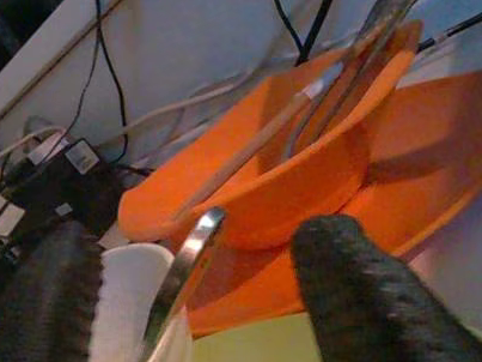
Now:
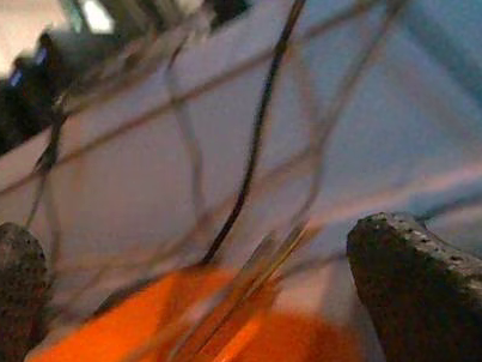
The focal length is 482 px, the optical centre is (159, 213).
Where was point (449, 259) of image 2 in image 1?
on the gripper
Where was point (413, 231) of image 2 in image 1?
on the gripper
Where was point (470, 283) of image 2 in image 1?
on the gripper
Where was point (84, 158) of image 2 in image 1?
out of view
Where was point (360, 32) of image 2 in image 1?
out of view
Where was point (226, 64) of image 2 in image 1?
out of view
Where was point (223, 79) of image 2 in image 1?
out of view
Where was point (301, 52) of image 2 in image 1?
out of view
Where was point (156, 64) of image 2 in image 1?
out of view
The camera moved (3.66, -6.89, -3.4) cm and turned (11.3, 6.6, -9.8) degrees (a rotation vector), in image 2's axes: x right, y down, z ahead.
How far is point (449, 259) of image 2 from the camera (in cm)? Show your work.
Match in image 1: it moves with the camera, so can't triangulate
Depth ≈ 7.2 cm
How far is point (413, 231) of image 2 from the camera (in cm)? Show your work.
Match in image 1: it moves with the camera, so can't triangulate
Depth ≈ 8.2 cm
